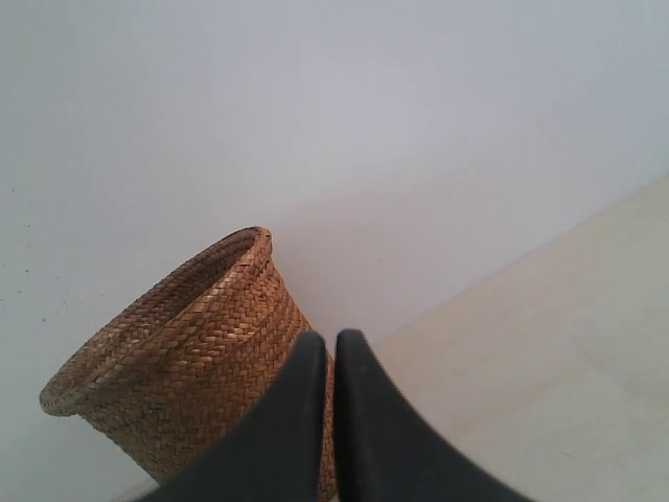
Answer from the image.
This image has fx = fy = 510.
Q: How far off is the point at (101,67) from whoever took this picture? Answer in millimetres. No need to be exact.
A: 619
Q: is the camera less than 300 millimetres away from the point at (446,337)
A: nope
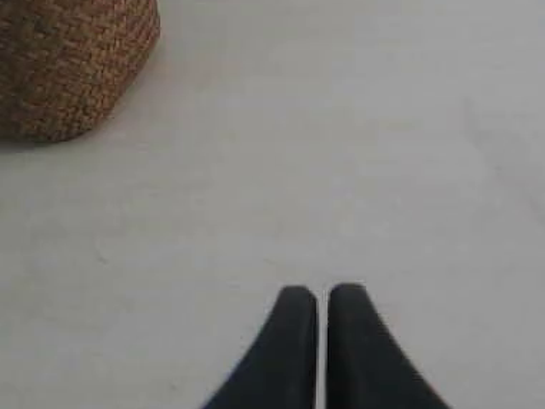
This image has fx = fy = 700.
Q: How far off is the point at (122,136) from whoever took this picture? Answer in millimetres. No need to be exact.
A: 490
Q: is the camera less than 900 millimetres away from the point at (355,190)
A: yep
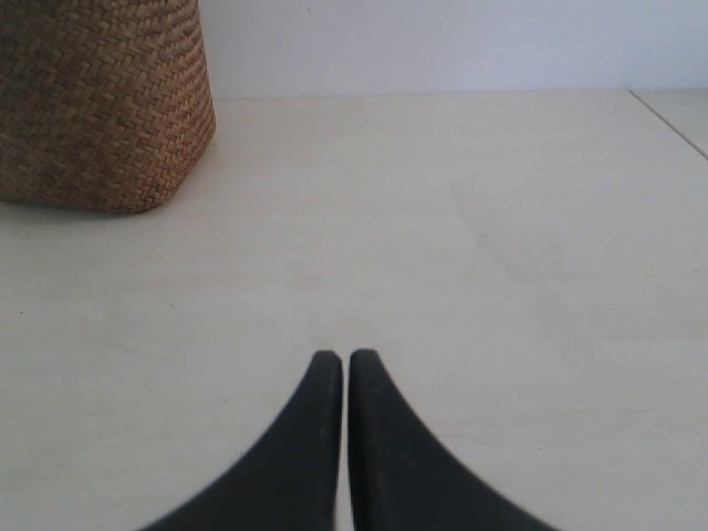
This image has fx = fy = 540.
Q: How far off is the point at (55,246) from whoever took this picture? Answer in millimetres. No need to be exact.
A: 435
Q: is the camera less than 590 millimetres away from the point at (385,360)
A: yep
